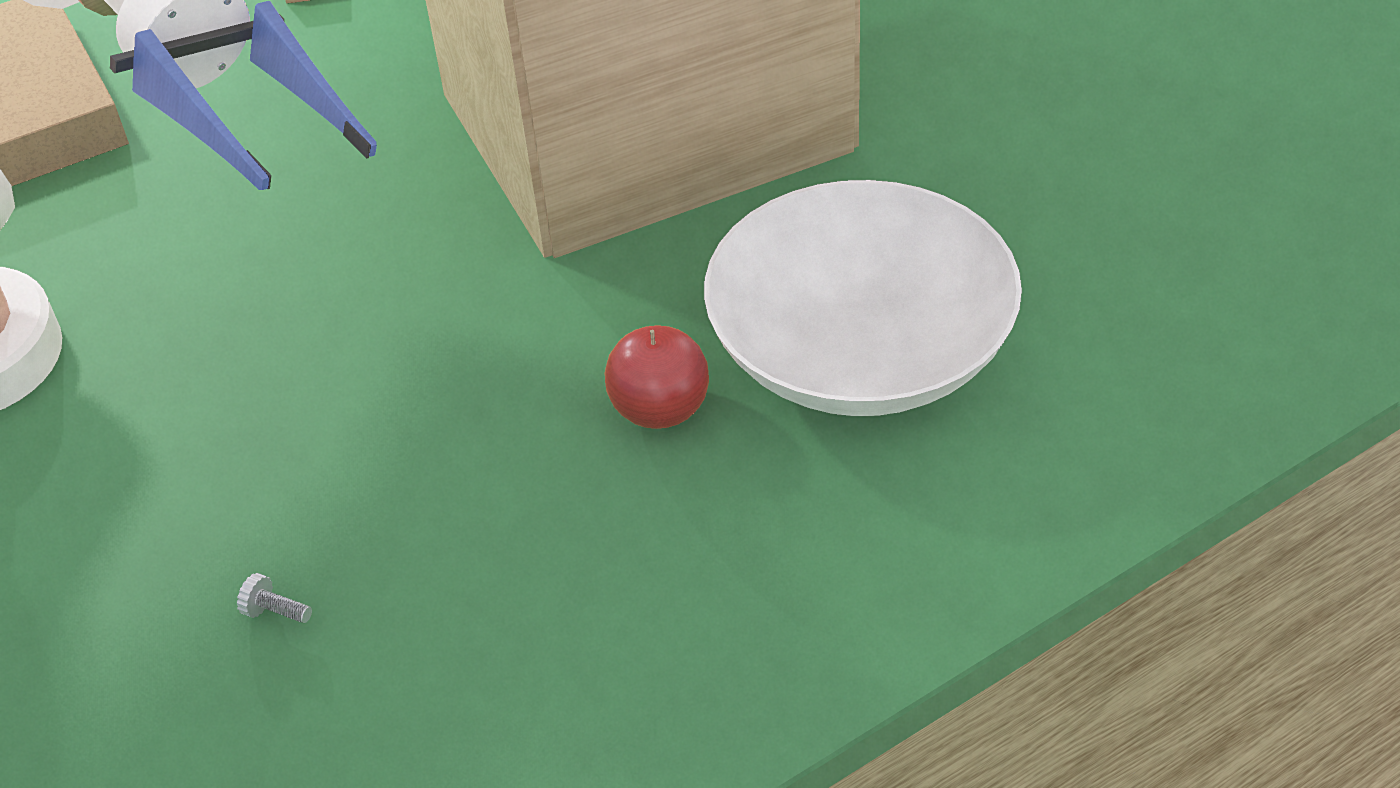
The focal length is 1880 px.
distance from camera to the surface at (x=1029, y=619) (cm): 101.3
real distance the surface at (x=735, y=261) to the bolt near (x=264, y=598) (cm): 34.9
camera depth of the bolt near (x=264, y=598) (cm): 103.2
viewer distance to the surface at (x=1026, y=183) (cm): 125.1
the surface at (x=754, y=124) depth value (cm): 122.5
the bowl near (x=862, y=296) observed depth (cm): 118.1
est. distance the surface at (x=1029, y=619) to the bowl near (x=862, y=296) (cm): 26.0
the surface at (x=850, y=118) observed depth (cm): 126.0
